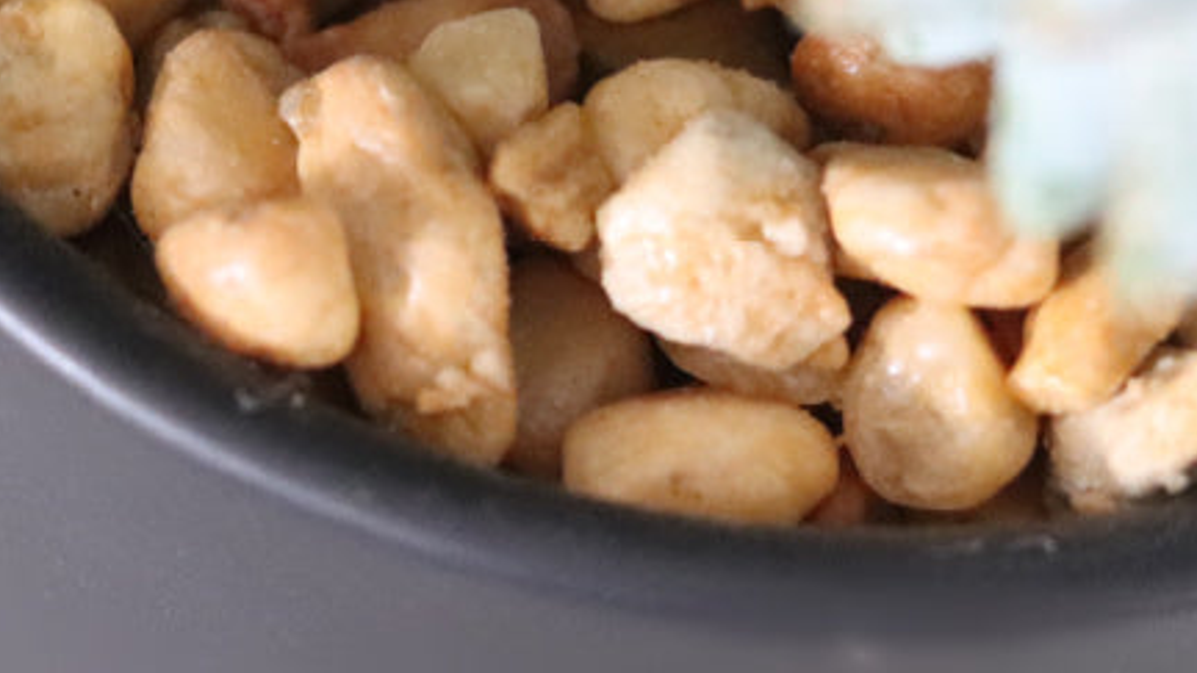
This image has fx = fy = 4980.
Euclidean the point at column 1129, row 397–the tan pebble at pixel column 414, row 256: 2.9 centimeters
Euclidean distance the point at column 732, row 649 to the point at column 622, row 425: 2.0 centimeters
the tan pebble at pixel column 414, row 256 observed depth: 19.9 centimeters
